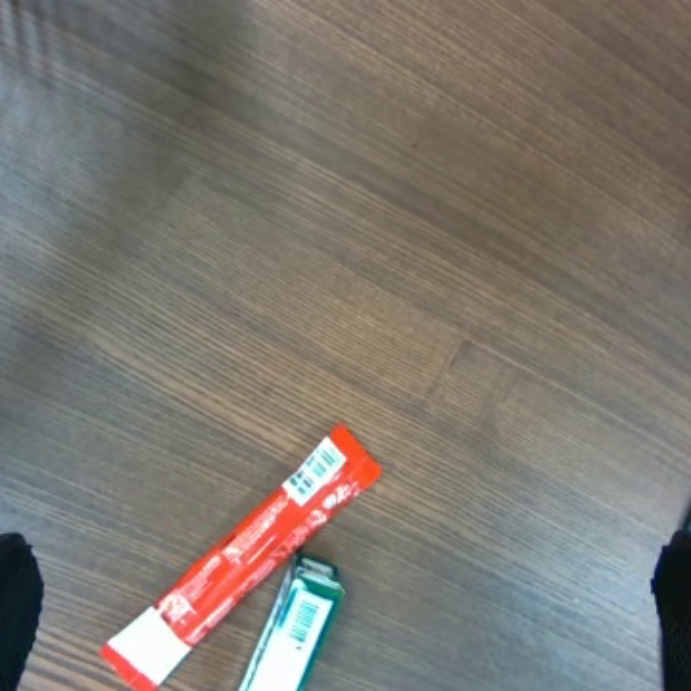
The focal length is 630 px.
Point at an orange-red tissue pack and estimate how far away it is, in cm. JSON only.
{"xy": [146, 649], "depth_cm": 29.7}
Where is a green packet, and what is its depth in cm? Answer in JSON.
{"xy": [308, 597], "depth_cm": 28.1}
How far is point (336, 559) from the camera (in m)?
0.32
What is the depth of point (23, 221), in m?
0.29
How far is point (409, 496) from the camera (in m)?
0.33
